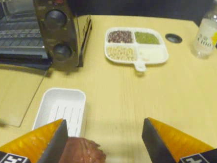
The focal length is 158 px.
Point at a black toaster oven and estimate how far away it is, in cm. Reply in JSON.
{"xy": [24, 28], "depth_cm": 40.6}
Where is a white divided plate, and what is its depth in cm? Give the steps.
Location: (155, 53)
Edges: (104, 48), (167, 51)
Apparent size = sqrt((167 - 104)^2 + (51 - 48)^2) = 63 px
Physical size ≈ 16.0 cm
Depth = focal length * physical size / apparent size = 158 * 16.0 / 63 = 40.1 cm
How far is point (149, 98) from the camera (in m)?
0.285
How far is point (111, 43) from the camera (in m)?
0.404
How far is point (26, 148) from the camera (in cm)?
8.3
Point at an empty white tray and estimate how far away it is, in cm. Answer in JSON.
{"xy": [60, 109], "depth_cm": 25.3}
